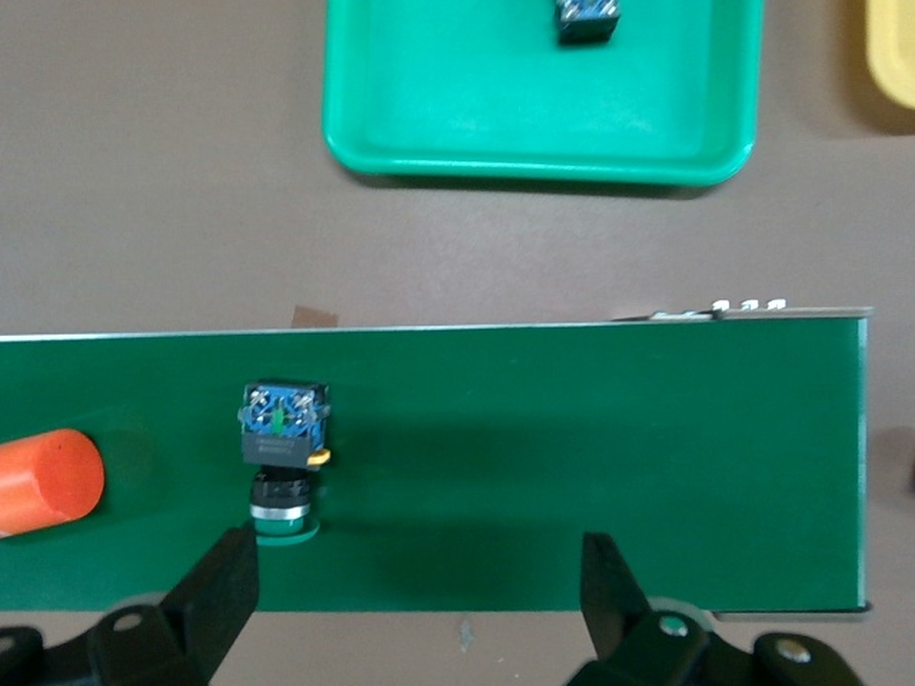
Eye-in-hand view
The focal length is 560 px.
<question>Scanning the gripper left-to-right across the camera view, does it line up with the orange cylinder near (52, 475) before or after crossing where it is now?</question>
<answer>before</answer>
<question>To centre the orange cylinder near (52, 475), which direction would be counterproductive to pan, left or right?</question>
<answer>right</answer>
